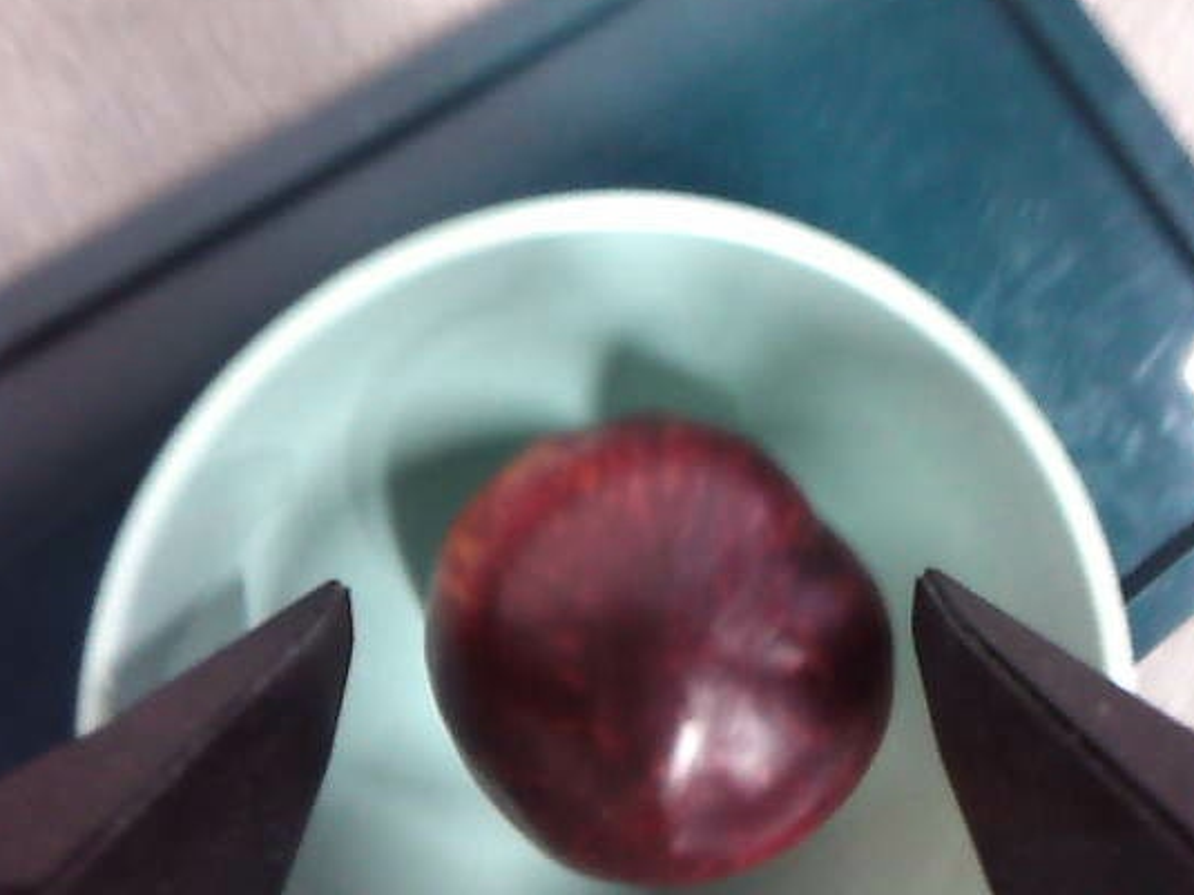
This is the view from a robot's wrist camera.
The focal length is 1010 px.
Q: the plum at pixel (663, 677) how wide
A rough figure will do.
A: 52 millimeters
